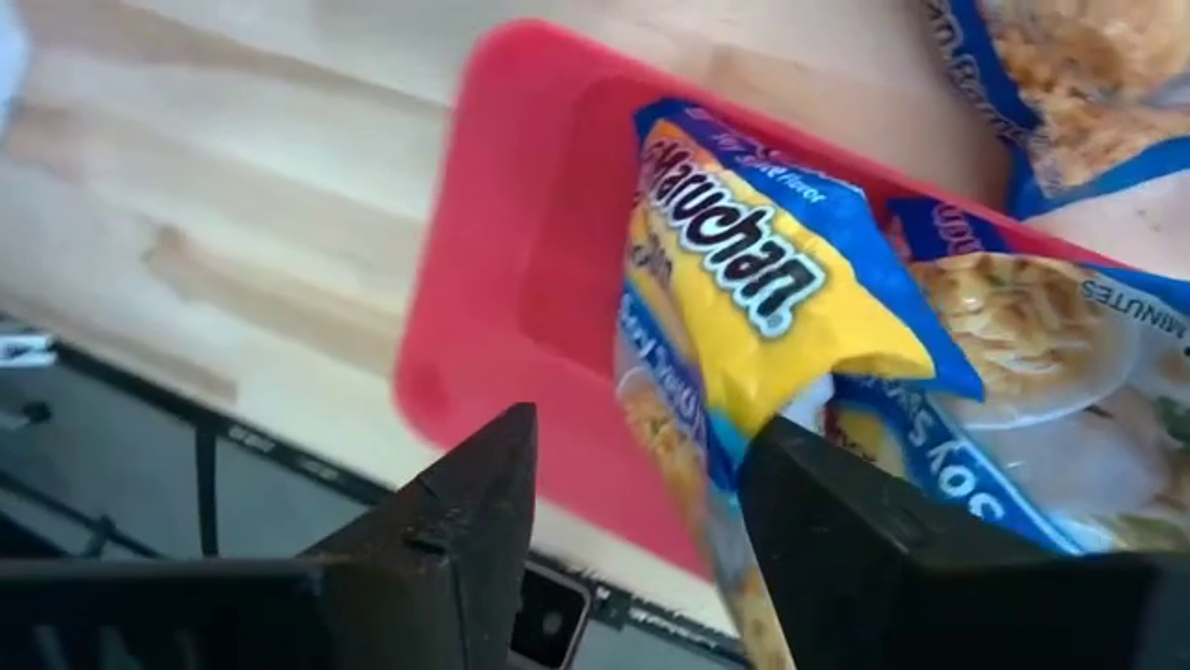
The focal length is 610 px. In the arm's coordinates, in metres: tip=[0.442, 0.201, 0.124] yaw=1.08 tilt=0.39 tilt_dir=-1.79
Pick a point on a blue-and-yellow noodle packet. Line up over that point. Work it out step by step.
Blue-and-yellow noodle packet: pixel (774, 300)
Spot straight below the gripper: (668, 400)
Offset right in the picture ≈ 0.017 m
Offset up in the picture ≈ 0.025 m
Picture right, in the arm's axes = (cos(yaw), sin(yaw)) = (cos(1.08), sin(1.08)) = (0.471, 0.882)
Picture up, in the arm's axes = (-sin(yaw), cos(yaw)) = (-0.882, 0.471)
Move = offset right × picture right + offset up × picture up = 0.017 × (0.471, 0.882) + 0.025 × (-0.882, 0.471) = (-0.014, 0.027) m
Target = tip + move = (0.442, 0.201) + (-0.014, 0.027) = (0.428, 0.228) m
Distance to move = √((-0.014)² + 0.027²) = 0.030 m
Lined up already (within 0.02 m)? 0.030 ≥ 0.02, so no
